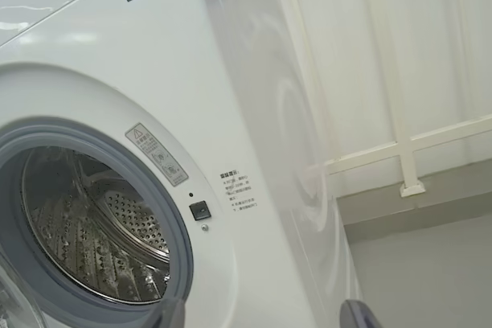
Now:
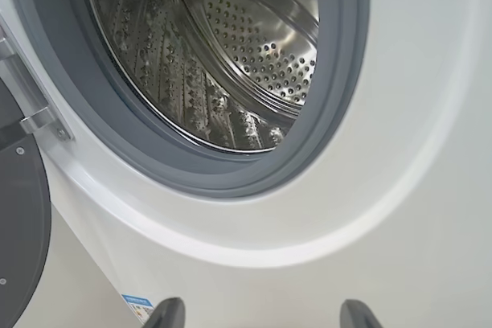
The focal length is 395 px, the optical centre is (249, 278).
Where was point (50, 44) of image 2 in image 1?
[5, 255]
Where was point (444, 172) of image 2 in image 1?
[244, 312]
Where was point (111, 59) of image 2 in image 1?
[44, 254]
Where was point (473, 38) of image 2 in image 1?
[237, 256]
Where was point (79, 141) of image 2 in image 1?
[22, 309]
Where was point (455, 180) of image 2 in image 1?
[250, 316]
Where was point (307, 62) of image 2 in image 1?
hidden
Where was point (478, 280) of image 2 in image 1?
out of view
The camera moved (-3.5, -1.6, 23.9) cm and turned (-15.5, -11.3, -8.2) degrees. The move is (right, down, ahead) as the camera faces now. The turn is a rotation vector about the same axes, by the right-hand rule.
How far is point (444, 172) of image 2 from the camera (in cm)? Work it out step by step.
Same point in image 1: (244, 312)
Lens distortion: small
Without the rotation = (244, 312) rotated by (15.5, 11.3, 8.2) degrees = (326, 209)
Parallax in x = 326 - 444 = -118 px
Pixels from centre = 326 - 249 = 77 px
Depth = (focal length * move right - pixels from centre * move ahead) / parallax = (395 * (-3.5) - 77 * 23.9) / (-118) = (-1382.5 - 1840.3) / (-118) = -3222.8 / (-118) = 27.3 cm
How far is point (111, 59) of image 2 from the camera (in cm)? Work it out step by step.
Same point in image 1: (44, 254)
Lens distortion: small
Without the rotation = (44, 254) rotated by (15.5, 11.3, 8.2) degrees = (138, 125)
Parallax in y = 125 - 59 = 66 px
Pixels from centre = 125 - 278 = -153 px
Depth = (focal length * move down - pixels from centre * move ahead) / parallax = (395 * (-1.6) - (-153) * 23.9) / 66 = (-632 - (-3656.7)) / 66 = 3024.7 / 66 = 45.8 cm
